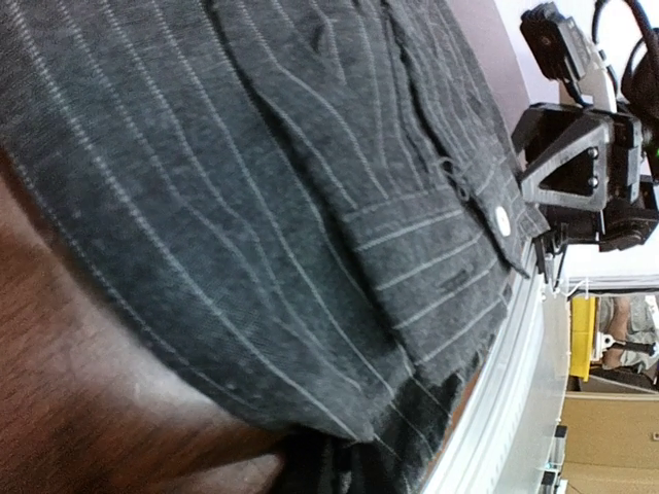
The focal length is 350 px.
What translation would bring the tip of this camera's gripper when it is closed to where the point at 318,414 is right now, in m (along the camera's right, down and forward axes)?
(-0.006, -0.017, -0.020)

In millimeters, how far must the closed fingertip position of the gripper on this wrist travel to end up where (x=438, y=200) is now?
77

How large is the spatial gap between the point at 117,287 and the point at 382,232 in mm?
63

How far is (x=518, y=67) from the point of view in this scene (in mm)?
430

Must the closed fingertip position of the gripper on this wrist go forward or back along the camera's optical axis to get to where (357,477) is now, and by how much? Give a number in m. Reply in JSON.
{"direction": "back", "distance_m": 0.029}

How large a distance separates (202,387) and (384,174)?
0.228ft

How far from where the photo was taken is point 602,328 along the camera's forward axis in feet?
3.37

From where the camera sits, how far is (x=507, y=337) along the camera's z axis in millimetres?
241

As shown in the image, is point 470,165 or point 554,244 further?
point 554,244

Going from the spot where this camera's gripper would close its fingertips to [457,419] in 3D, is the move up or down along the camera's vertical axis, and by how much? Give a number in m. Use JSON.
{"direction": "down", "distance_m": 0.037}

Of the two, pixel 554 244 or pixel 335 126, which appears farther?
pixel 554 244

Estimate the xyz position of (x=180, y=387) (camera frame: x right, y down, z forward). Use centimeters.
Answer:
(-3.3, 2.7, 6.4)

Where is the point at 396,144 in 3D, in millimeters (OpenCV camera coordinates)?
(17, -33, 96)

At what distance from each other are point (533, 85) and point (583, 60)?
36.7cm

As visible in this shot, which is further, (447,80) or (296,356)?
(447,80)

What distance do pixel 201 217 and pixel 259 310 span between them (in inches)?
0.88

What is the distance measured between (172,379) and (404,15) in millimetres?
138

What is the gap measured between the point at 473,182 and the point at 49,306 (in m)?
0.13

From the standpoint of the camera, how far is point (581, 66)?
168 mm

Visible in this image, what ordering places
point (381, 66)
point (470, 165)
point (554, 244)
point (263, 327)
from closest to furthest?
1. point (263, 327)
2. point (381, 66)
3. point (470, 165)
4. point (554, 244)

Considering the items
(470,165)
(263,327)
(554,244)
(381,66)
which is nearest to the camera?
(263,327)

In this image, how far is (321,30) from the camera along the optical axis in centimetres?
8.4

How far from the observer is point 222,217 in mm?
68

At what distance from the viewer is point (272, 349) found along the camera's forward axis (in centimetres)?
7.0

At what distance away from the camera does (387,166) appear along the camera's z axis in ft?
0.30

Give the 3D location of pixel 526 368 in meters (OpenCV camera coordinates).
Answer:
(0.182, 0.108, 0.289)

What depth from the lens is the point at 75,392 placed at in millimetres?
49
